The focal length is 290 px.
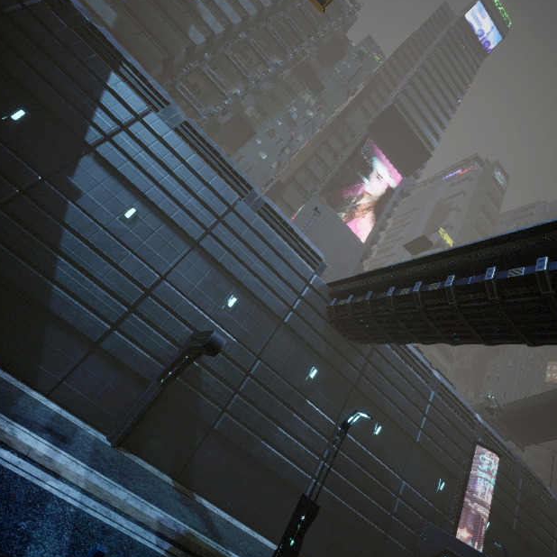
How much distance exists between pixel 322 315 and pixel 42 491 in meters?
13.4

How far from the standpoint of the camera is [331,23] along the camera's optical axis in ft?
130

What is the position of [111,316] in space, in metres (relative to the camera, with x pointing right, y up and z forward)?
(-6.80, -1.55, 11.66)

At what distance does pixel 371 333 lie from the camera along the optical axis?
1521cm

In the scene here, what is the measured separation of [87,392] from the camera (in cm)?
1102

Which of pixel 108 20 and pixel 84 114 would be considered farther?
pixel 108 20

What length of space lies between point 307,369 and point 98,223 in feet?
40.7

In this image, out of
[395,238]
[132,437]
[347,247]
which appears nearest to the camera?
[132,437]

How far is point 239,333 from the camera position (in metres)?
14.3

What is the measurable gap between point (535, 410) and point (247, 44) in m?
48.2

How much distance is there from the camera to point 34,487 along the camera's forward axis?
217 inches

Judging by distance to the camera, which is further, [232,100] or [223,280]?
[232,100]

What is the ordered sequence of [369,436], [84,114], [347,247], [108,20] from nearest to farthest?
[84,114] < [369,436] < [108,20] < [347,247]

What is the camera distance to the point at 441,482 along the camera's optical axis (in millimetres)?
18913

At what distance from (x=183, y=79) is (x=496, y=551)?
47.5 metres

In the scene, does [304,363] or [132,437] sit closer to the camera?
[132,437]

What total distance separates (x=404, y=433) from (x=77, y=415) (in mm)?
17813

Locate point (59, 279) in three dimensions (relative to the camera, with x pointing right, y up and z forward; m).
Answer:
(-8.45, -0.05, 11.07)

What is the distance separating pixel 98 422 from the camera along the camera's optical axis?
1101cm

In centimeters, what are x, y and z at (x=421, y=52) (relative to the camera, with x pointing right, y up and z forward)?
(2885, 4567, 5830)

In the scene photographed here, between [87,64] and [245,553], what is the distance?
68.2 ft

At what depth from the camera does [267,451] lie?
13.7 meters

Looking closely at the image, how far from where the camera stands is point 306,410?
595 inches
